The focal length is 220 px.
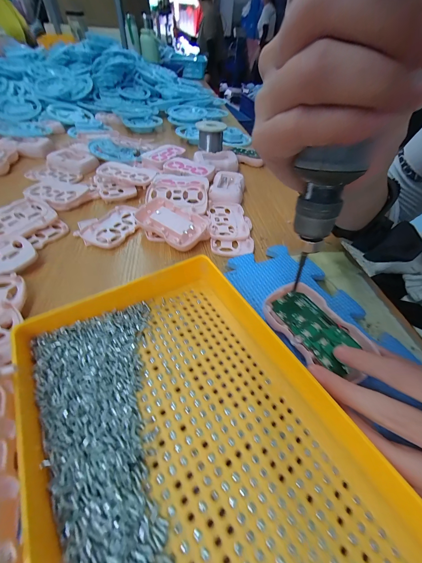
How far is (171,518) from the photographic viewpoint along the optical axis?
10.8cm

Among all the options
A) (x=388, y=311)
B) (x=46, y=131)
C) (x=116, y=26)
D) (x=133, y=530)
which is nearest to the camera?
(x=133, y=530)

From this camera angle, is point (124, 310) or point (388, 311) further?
point (388, 311)

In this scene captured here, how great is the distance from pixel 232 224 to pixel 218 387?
0.710 ft

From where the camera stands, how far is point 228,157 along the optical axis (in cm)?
43.2

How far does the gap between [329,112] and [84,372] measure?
18.6 cm

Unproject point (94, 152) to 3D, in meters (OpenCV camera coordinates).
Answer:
(-0.218, -0.242, 0.409)

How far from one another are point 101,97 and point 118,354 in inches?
34.10

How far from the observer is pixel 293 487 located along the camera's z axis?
0.386 feet

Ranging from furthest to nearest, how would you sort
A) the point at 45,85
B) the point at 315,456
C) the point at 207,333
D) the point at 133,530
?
1. the point at 45,85
2. the point at 207,333
3. the point at 315,456
4. the point at 133,530

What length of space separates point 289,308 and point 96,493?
169 mm

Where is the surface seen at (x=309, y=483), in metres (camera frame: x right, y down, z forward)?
(0.054, 0.111, 0.119)

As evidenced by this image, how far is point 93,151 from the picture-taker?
41.0cm

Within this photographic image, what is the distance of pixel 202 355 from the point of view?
163 millimetres

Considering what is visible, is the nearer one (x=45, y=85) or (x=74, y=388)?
(x=74, y=388)

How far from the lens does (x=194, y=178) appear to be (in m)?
0.360

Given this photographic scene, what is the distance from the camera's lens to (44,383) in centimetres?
13.2

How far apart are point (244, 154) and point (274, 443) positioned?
19.68 inches

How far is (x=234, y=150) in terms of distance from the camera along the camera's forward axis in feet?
1.548

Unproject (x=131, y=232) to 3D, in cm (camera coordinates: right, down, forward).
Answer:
(-10.5, -6.4, 28.4)

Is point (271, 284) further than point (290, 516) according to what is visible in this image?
Yes

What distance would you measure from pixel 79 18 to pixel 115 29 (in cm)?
24.3

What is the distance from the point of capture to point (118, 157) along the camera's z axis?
1.380ft
